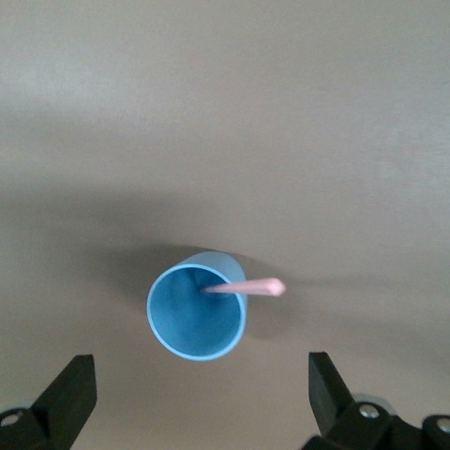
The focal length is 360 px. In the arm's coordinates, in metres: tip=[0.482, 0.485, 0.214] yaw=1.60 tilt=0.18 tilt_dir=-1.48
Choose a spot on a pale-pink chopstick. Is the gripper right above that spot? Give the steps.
Pale-pink chopstick: at (246, 288)
Spot straight below the gripper: (241, 282)
Offset right in the image ≈ 0.004 m
Offset up in the image ≈ -0.004 m
Image right, in the arm's axes = (cos(yaw), sin(yaw)) = (cos(1.60), sin(1.60)) = (-0.029, 1.000)
Image up, in the arm's axes = (-sin(yaw), cos(yaw)) = (-1.000, -0.029)
Move = offset right · image right + offset up · image up = 0.004 · (-0.029, 1.000) + (-0.004) · (-1.000, -0.029) = (0.004, 0.004) m
Target = tip + move = (0.482, 0.485) + (0.004, 0.004) = (0.486, 0.489) m
Length of the move = √(0.004² + 0.004²) = 0.006 m
Lined up (within 0.02 m)? 0.006 < 0.02, so yes
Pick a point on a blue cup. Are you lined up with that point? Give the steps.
Blue cup: at (195, 314)
Spot straight below the gripper: (241, 282)
Offset right in the image ≈ -0.053 m
Offset up in the image ≈ -0.049 m
Image right, in the arm's axes = (cos(yaw), sin(yaw)) = (cos(1.60), sin(1.60)) = (-0.029, 1.000)
Image up, in the arm's axes = (-sin(yaw), cos(yaw)) = (-1.000, -0.029)
Move = offset right · image right + offset up · image up = -0.053 · (-0.029, 1.000) + (-0.049) · (-1.000, -0.029) = (0.051, -0.052) m
Target = tip + move = (0.482, 0.485) + (0.051, -0.052) = (0.533, 0.433) m
Length of the move = √(0.051² + (-0.052)²) = 0.073 m
Lined up (within 0.02 m)? 0.073 ≥ 0.02, so no
